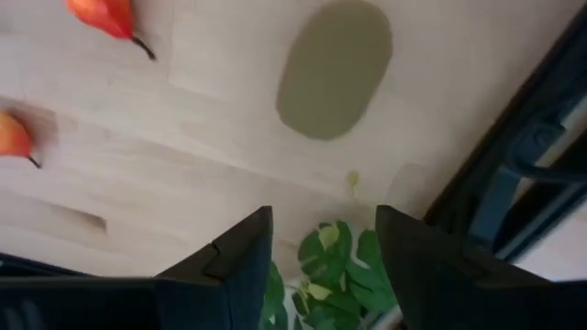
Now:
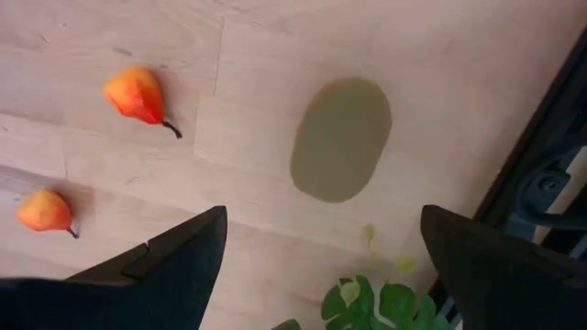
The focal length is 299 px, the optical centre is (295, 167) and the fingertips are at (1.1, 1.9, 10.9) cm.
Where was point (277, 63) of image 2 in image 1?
out of view
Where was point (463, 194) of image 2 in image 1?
[454, 143]
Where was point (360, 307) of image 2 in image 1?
[338, 251]
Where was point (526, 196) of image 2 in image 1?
[518, 147]
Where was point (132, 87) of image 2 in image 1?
out of view
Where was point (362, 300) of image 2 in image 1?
[340, 244]
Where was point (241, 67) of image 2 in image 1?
out of view
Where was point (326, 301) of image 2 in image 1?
[304, 244]
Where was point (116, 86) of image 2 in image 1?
out of view
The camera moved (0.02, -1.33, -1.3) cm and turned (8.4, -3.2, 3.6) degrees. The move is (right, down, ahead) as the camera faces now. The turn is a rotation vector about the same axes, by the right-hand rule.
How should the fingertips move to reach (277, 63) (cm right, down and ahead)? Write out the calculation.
In image 1: out of view, so can't triangulate
Depth by eye: about 18.3 cm
Right of the camera = (x - centre x) * depth / focal length = (277 - 295) * 18.3 / 299 = -1.1 cm
Down from the camera = (y - centre y) * depth / focal length = (63 - 167) * 18.3 / 299 = -6.4 cm
Offset = (right, down, depth) - fingertips = (-1.1, -6.4, 18.3) - (1.1, 1.9, 10.9) = (-2.2, -8.3, 7.4) cm
Would closing now pinch that exact spot? no
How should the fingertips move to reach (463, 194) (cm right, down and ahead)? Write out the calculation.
In image 1: (454, 143)
Lens distortion: small
Without the rotation = (454, 143) rotated by (-8.4, 3.2, -3.6) degrees = (475, 176)
Disparity in y = 176 - 194 = -18 px
Pixels from centre = 176 - 167 = 9 px
Depth = (focal length * move down - pixels from centre * move ahead) / disparity = (299 * (-1.33) - 9 * (-1.3)) / (-18) = (-397.67 - (-11.7)) / (-18) = -385.97 / (-18) = 21.4 cm
Right of the camera: about 12.2 cm
Down from the camera: about 2.0 cm
Offset = (right, down, depth) - fingertips = (12.2, 2.0, 21.4) - (1.1, 1.9, 10.9) = (11.1, 0.1, 10.5) cm
Would closing now pinch that exact spot? no
